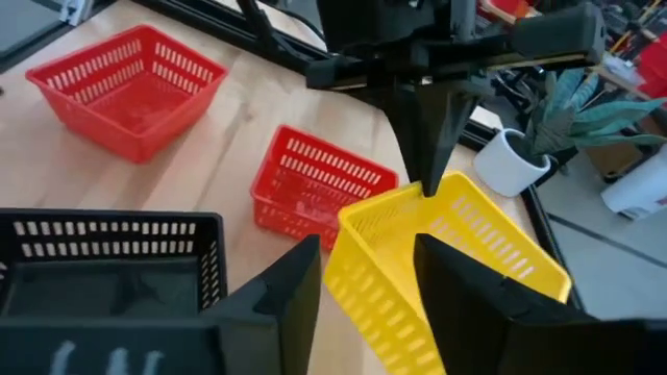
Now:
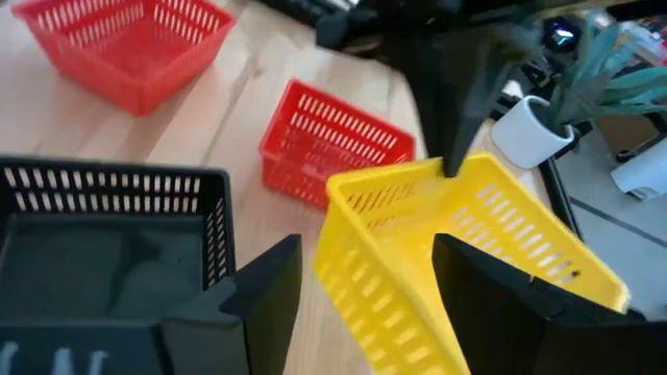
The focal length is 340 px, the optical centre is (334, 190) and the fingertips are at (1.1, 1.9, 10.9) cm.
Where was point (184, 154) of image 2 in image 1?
[180, 200]
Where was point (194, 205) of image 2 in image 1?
[189, 247]
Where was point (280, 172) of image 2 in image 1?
[271, 212]
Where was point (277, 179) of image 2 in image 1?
[268, 219]
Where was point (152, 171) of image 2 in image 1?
[150, 217]
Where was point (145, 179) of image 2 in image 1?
[144, 225]
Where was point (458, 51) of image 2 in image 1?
[428, 98]
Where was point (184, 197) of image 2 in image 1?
[180, 240]
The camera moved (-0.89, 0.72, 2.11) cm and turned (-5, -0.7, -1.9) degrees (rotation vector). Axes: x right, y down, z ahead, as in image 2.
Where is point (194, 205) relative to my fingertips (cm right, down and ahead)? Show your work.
Match in image 1: (189, 247)
Lens distortion: small
With the camera's turn undone = (189, 247) rotated by (5, 0.7, 1.9) degrees = (194, 212)
Shift in y = 212 - 205 = 7 px, too small to triangulate
Depth by eye ≈ 27.2 cm
Right of the camera = (x - centre x) × depth / focal length = (194 - 334) × 27.2 / 340 = -11.2 cm
Down from the camera = (y - centre y) × depth / focal length = (205 - 190) × 27.2 / 340 = 1.2 cm
From the fingertips = (right, down, depth) - fingertips = (-11.2, 1.2, 27.2) - (1.1, 1.9, 10.9) = (-12.3, -0.7, 16.3) cm
Is that point where the fingertips would close? no
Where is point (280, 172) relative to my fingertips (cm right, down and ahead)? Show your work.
Match in image 1: (271, 212)
Lens distortion: small
With the camera's turn undone = (271, 212) rotated by (5, 0.7, 1.9) degrees = (275, 180)
Shift in y = 180 - 172 = 8 px, too small to triangulate
Depth by eye ≈ 29.9 cm
Right of the camera = (x - centre x) × depth / focal length = (280 - 334) × 29.9 / 340 = -4.7 cm
Down from the camera = (y - centre y) × depth / focal length = (172 - 190) × 29.9 / 340 = -1.6 cm
From the fingertips = (right, down, depth) - fingertips = (-4.7, -1.6, 29.9) - (1.1, 1.9, 10.9) = (-5.8, -3.5, 19.0) cm
Is that point where the fingertips would close? no
